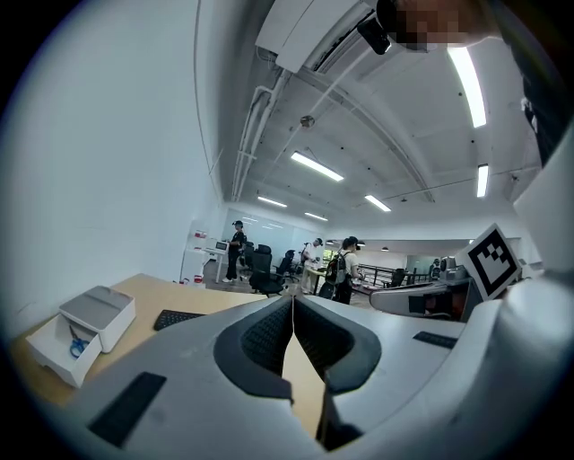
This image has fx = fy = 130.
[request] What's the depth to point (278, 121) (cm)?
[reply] The camera is 224.8 cm from point (278, 121).
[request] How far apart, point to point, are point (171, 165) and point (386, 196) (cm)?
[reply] Roughly 522.8 cm in a straight line.
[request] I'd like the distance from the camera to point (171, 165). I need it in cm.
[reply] Close to 81.6 cm.
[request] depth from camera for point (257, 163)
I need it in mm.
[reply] Looks like 3883 mm.
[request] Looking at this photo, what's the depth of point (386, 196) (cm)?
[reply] Estimated at 389.8 cm.
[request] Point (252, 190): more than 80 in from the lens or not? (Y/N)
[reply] Y.
